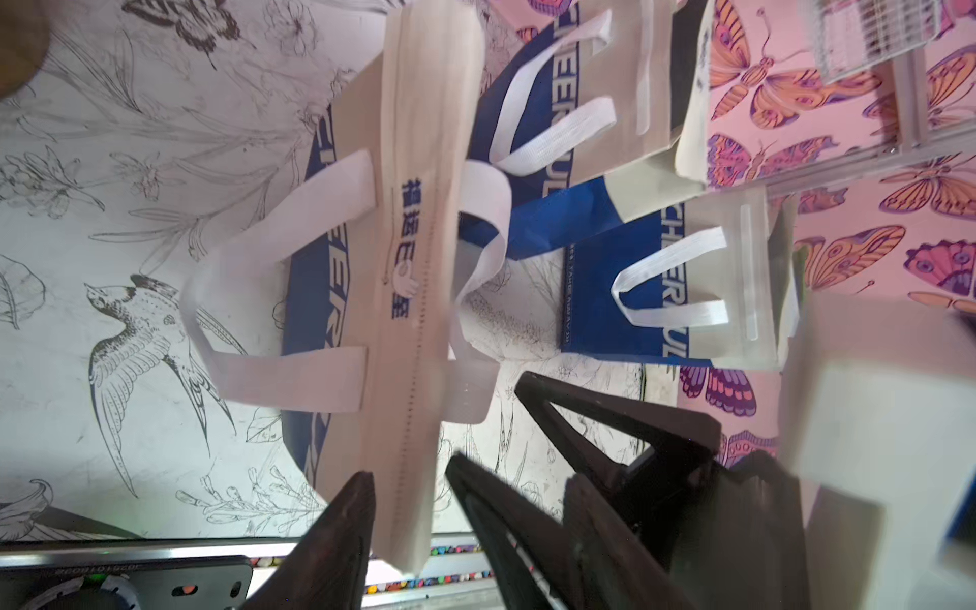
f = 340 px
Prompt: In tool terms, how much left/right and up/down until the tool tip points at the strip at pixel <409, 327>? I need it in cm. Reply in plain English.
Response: 2.4 cm left and 1.9 cm up to line up with the strip at pixel <409, 327>.

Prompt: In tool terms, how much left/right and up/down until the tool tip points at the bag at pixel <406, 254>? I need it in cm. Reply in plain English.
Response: 2.6 cm left and 4.1 cm up to line up with the bag at pixel <406, 254>.

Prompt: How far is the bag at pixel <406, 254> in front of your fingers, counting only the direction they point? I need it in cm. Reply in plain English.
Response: Roughly 7.0 cm.

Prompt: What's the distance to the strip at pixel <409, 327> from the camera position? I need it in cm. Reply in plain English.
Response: About 13.4 cm from the camera.

